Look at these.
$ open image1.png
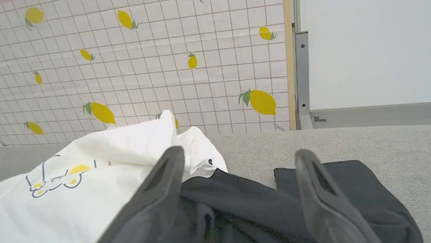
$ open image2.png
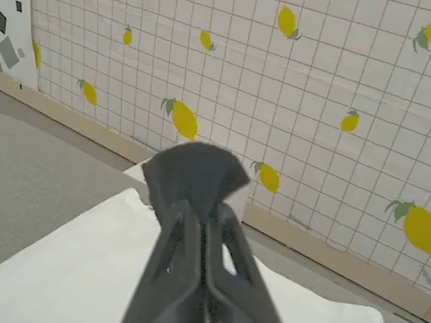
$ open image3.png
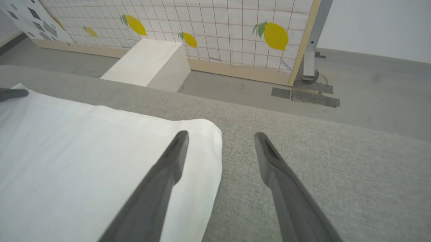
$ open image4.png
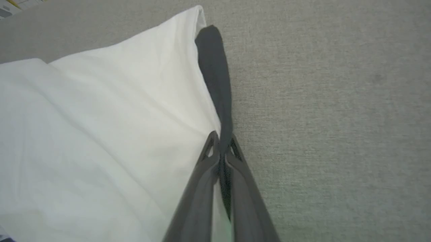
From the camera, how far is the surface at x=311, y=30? ~5.8 inches.
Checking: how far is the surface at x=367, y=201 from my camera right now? ~4.2 inches.
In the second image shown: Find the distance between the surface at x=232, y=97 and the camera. ~39.6 inches.
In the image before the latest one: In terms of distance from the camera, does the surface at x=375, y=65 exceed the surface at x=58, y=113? Yes.
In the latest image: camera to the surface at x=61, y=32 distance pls ~8.5 inches.
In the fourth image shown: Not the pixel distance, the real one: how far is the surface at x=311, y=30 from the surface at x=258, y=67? ~2.4 inches.
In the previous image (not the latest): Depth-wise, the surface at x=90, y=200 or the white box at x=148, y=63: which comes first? The surface at x=90, y=200.
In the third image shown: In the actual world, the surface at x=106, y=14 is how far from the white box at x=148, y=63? ~13.1 inches.
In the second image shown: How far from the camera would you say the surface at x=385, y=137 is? ~33.7 inches.
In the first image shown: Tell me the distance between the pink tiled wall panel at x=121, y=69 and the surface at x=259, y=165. ~28.0 inches.
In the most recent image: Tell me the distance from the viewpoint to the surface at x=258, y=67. ~5.6 inches.
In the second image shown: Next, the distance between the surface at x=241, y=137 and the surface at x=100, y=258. ~24.4 inches.
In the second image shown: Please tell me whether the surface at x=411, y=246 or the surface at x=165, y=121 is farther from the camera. The surface at x=165, y=121.
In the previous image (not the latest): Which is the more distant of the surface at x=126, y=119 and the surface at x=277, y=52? The surface at x=277, y=52.
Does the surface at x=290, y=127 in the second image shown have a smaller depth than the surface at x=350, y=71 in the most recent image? No.
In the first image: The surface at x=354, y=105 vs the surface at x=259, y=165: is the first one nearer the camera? No.
